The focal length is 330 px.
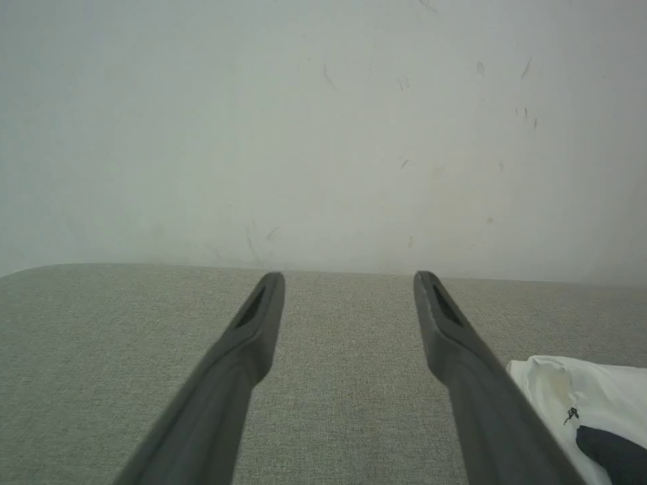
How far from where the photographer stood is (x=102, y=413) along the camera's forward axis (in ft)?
0.762

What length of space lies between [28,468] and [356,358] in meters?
0.213

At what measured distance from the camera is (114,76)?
459mm

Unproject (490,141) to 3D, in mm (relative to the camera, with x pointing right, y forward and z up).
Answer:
(244, 461, 149)

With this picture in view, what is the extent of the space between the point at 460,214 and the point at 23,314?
21.76 inches

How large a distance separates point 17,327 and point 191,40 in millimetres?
369

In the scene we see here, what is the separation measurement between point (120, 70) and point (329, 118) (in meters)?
0.283

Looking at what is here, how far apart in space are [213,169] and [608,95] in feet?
1.921

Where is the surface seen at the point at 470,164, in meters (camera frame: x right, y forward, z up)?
(0.222, 0.480, 0.118)

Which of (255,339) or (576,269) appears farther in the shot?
(576,269)

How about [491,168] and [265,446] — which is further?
[491,168]

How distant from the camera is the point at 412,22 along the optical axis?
39.9 centimetres

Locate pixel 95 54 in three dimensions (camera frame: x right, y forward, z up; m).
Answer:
(-0.298, 0.447, 0.246)

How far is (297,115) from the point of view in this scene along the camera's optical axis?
46.6 cm

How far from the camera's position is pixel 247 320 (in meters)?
0.087

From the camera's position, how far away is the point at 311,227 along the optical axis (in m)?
0.550

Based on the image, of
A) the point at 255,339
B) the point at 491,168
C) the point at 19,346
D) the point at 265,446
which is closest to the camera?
the point at 255,339

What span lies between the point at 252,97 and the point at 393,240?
0.304m

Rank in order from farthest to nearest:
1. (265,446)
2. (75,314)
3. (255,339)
(75,314), (265,446), (255,339)

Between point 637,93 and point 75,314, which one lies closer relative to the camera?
point 75,314

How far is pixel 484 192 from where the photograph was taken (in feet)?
1.638

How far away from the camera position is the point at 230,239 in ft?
1.874

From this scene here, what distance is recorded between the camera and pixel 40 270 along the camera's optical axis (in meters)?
0.450
